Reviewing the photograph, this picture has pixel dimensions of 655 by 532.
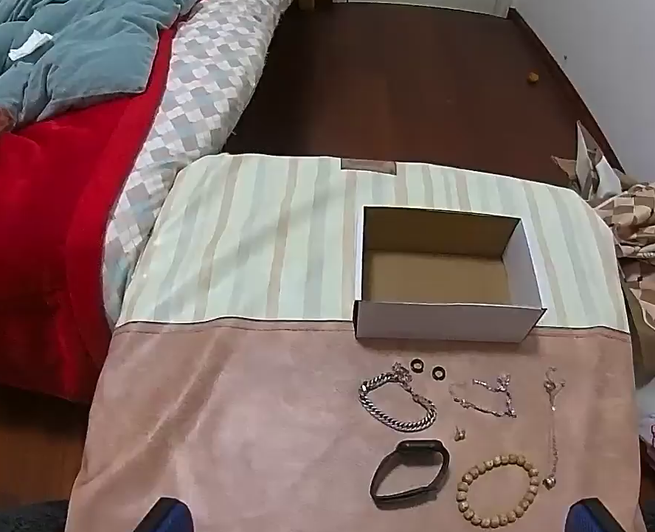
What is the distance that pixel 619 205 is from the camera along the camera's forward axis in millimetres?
816

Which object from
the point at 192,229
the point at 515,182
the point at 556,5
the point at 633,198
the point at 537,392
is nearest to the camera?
the point at 537,392

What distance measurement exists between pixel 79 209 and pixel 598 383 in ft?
2.10

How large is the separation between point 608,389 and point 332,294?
320mm

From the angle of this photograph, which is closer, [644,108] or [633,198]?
[633,198]

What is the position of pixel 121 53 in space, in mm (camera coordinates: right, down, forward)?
(-365, -393, 681)

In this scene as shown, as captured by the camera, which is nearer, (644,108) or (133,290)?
(133,290)

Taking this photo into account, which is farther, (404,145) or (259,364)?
(404,145)

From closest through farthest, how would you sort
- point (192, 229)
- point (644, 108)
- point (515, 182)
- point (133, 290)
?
1. point (133, 290)
2. point (192, 229)
3. point (515, 182)
4. point (644, 108)

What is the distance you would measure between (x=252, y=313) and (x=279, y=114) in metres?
1.15

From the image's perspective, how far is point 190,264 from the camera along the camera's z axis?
0.51 meters

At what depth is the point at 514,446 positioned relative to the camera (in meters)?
0.37

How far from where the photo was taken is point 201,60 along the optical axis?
2.574ft

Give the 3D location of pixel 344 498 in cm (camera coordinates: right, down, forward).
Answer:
(1.2, 19.9, 35.3)

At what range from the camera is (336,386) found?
1.372 ft

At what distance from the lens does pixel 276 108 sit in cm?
148.7

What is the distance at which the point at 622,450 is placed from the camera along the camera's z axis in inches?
14.22

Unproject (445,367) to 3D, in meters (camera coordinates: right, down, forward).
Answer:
(0.117, 0.099, 0.427)

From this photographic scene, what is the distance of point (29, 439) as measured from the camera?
813mm

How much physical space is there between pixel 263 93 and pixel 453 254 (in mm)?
1272

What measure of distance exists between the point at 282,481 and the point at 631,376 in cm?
39.8

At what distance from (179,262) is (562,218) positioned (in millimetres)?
486

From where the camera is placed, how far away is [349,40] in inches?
71.99
